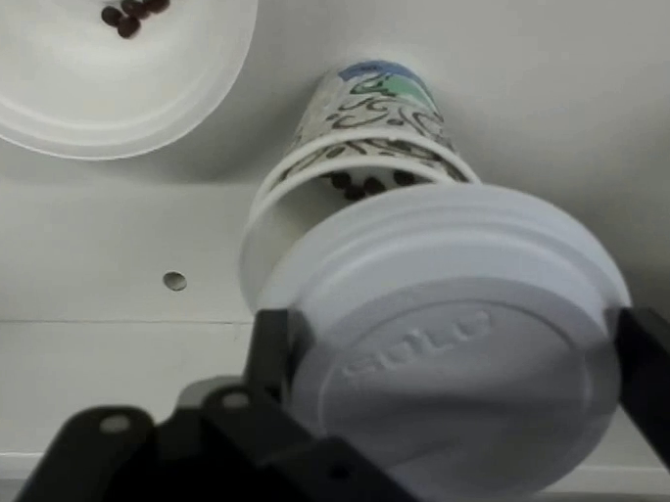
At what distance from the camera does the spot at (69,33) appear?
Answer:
About 32.7 centimeters.
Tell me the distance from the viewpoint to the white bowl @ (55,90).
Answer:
About 31.6 centimeters.
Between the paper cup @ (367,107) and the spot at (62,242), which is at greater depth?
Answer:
The spot at (62,242).
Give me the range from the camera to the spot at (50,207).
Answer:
About 39.2 centimeters.
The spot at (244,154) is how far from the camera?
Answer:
About 36.6 centimeters.
